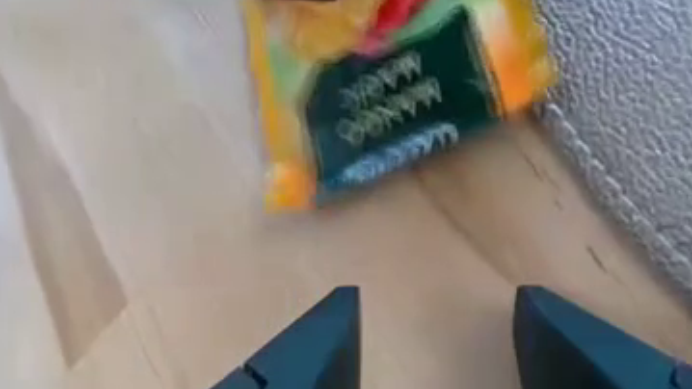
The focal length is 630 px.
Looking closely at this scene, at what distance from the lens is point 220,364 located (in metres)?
0.146

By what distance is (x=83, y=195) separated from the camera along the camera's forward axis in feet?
0.603

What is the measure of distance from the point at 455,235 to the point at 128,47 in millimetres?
116

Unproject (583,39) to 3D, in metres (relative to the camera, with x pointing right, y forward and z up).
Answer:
(0.042, 0.107, 0.027)

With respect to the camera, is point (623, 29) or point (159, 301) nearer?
point (623, 29)

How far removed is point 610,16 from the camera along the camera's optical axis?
4.13 inches

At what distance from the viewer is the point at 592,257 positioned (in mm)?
102

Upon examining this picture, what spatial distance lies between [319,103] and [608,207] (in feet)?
0.206

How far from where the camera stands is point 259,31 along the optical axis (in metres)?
0.148

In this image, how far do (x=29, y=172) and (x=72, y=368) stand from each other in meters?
0.065

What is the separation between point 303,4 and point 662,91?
0.075m

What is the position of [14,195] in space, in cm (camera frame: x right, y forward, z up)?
(-10.5, 20.6, 0.0)

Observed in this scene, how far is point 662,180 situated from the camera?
9.7cm

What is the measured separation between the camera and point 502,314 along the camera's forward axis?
0.359ft

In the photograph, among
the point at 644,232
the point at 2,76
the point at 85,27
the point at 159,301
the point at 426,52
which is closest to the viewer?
the point at 644,232

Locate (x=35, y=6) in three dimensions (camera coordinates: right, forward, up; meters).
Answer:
(-0.102, 0.214, 0.062)

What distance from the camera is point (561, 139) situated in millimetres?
107

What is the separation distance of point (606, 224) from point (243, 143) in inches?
3.35

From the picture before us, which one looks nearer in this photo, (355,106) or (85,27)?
(355,106)

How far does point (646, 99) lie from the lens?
0.100 meters

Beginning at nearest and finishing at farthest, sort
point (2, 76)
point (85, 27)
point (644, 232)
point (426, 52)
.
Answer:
point (644, 232) → point (426, 52) → point (85, 27) → point (2, 76)

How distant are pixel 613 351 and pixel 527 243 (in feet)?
0.114
